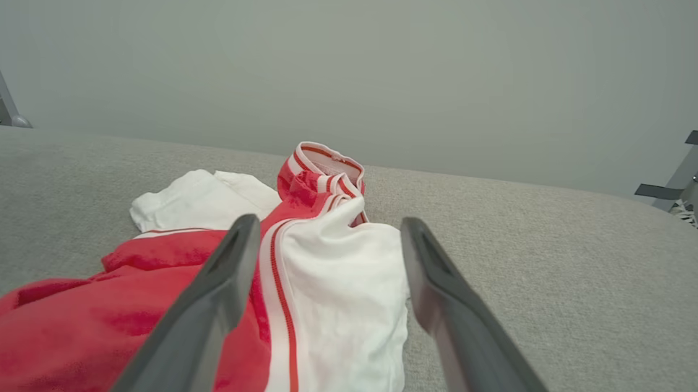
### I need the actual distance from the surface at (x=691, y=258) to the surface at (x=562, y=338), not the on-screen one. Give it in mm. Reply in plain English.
distance from the surface at (x=691, y=258) to the surface at (x=562, y=338) is roughly 189 millimeters

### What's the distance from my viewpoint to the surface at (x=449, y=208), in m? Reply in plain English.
The surface at (x=449, y=208) lies at roughly 0.311 meters from the camera.

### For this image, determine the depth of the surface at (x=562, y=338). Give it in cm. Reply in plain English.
The surface at (x=562, y=338) appears at a camera distance of 21.2 centimeters.

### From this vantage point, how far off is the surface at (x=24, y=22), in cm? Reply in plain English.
From where the picture was taken, the surface at (x=24, y=22) is about 49.9 centimeters away.

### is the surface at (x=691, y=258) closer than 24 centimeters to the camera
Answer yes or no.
No.

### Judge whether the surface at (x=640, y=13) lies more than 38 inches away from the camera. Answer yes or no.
No.

